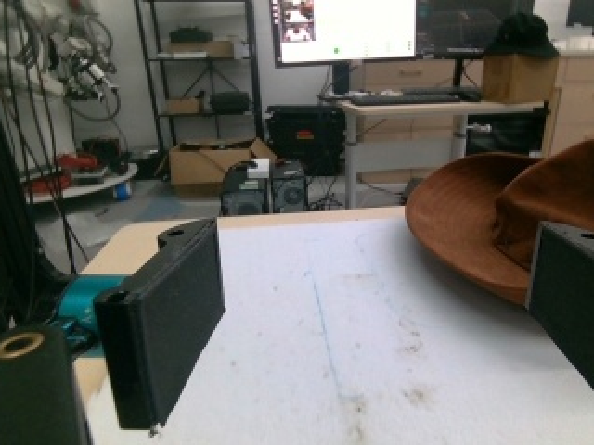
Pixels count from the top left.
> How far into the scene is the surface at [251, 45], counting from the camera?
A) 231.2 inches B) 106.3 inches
B)
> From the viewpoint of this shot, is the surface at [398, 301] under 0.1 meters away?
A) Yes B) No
B)
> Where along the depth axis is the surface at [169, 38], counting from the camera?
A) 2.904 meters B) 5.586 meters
A)
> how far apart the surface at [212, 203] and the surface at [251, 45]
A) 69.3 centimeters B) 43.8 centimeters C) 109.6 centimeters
C)
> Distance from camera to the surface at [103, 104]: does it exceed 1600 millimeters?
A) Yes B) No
A)
